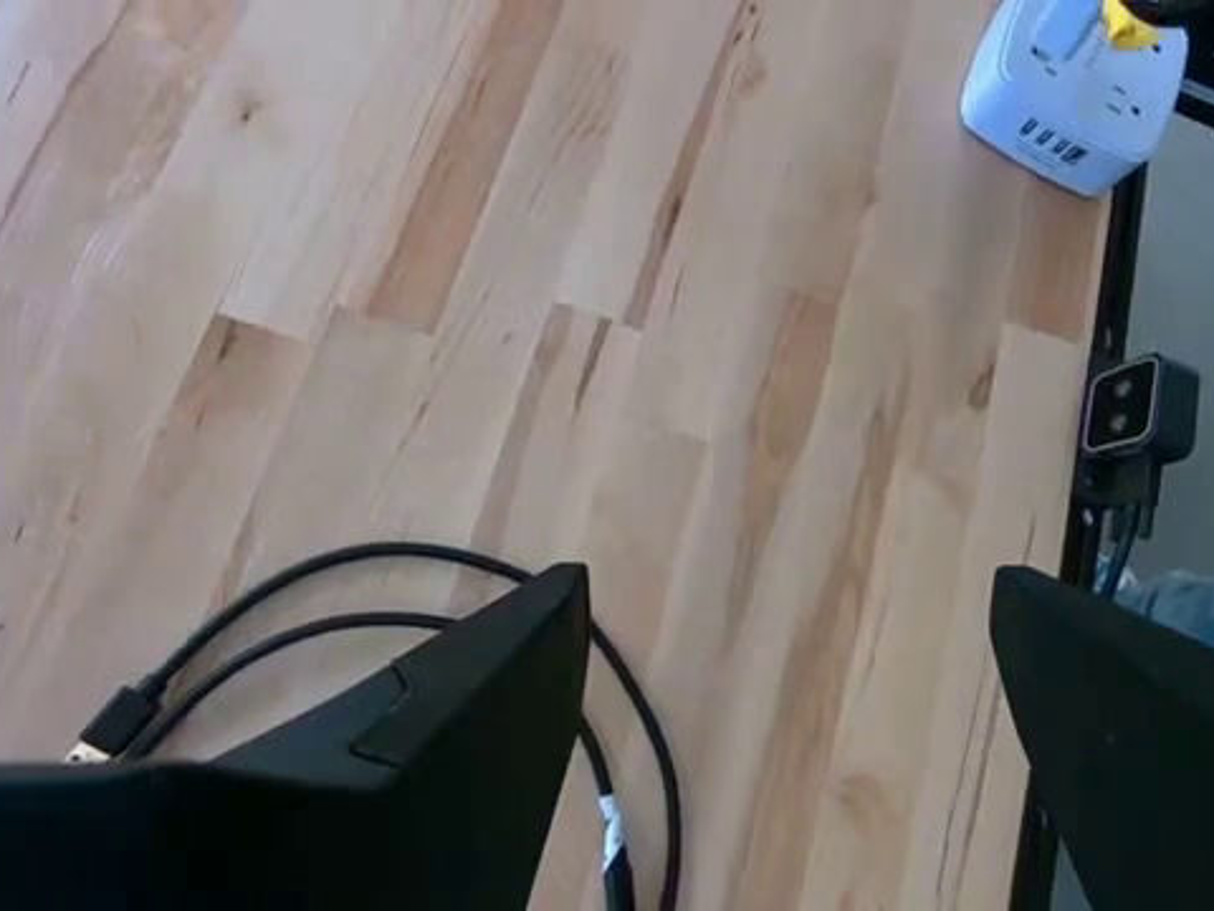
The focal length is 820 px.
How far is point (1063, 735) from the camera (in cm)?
8.9
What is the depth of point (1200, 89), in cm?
69.6
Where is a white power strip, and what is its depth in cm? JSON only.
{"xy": [1063, 99], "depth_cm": 41.9}
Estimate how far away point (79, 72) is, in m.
0.352
